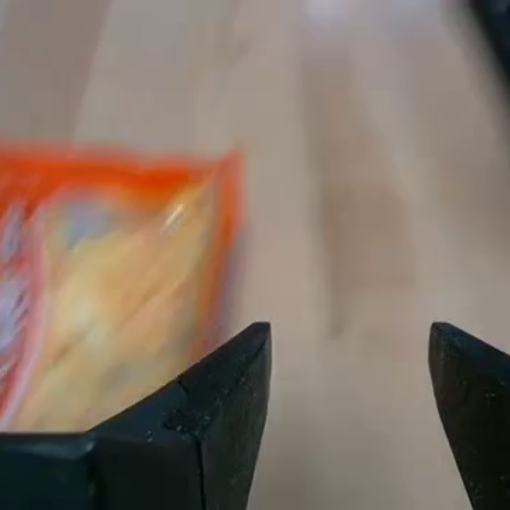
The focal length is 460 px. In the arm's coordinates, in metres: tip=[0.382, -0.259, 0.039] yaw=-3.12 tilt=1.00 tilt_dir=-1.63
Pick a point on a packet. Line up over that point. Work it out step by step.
Packet: pixel (34, 284)
Spot straight below the gripper: (323, 400)
Gap right in the picture: about -0.098 m
Gap up in the picture: about 0.036 m
Picture right, in the arm's axes = (cos(yaw), sin(yaw)) = (cos(-3.12), sin(-3.12)) = (-1.000, -0.022)
Picture up, in the arm's axes = (-sin(yaw), cos(yaw)) = (0.022, -1.000)
Move = gap right * picture right + gap up * picture up = -0.098 * (-1.000, -0.022) + 0.036 * (0.022, -1.000) = (0.099, -0.034) m
New position = tip + move = (0.382, -0.259) + (0.099, -0.034) = (0.481, -0.293) m
Length of the move = sqrt(0.099^2 + (-0.034)^2) = 0.105 m
Lined up before the move (within 0.02 m)? 0.105 >= 0.02, so no
